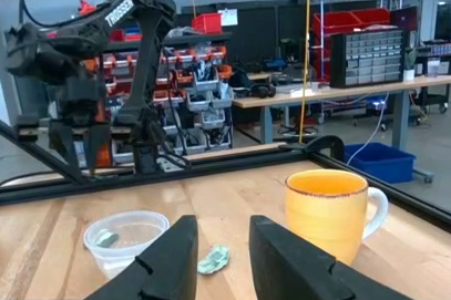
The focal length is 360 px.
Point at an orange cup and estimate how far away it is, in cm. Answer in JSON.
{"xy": [341, 206], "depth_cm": 36.4}
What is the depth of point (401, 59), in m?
2.83
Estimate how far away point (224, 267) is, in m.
0.44
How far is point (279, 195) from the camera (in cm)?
64.6
